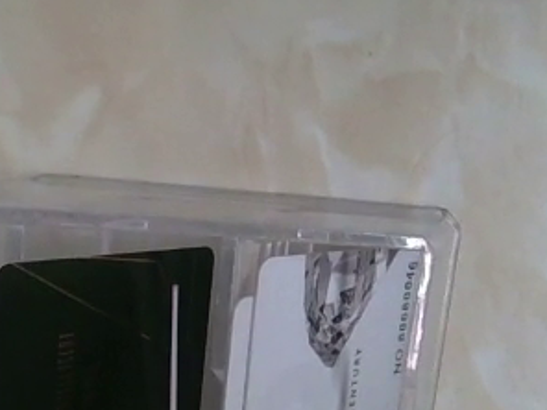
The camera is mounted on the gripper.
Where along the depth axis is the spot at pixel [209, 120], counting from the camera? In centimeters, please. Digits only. 16.4
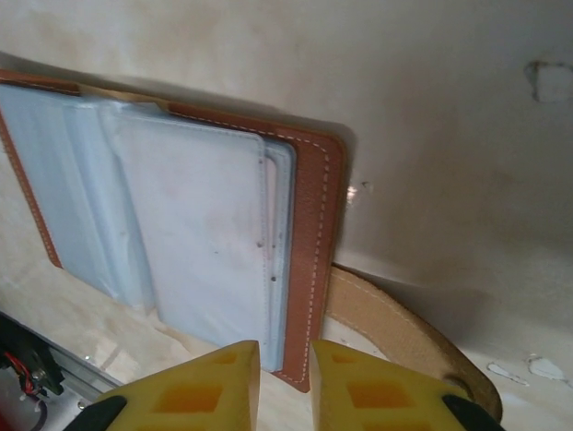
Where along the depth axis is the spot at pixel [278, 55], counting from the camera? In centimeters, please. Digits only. 9.1
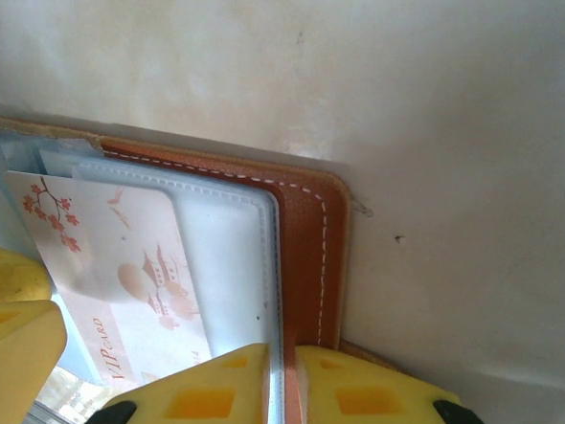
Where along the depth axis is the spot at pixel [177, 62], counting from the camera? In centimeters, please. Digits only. 7.1
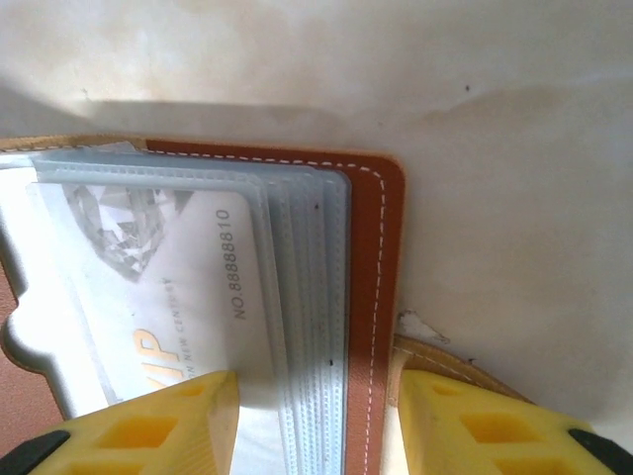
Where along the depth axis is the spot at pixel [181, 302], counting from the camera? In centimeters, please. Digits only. 8.5
